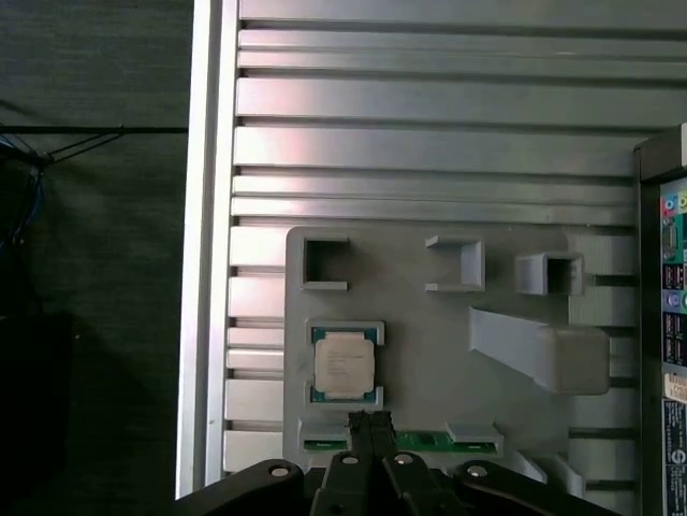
[request] What's the distance between the spot at <283, 479> and the spot at <269, 296>? Measure in cm. Number only.
[reply] 23.9
[request] What's the distance between the spot at <369, 277> and the spot at <389, 392>? Measure in cm. Number only.
[reply] 8.8
[request] What's the distance between the spot at <337, 165> and the spot at <106, 349>? Measure in cm. Number only.
[reply] 108.2
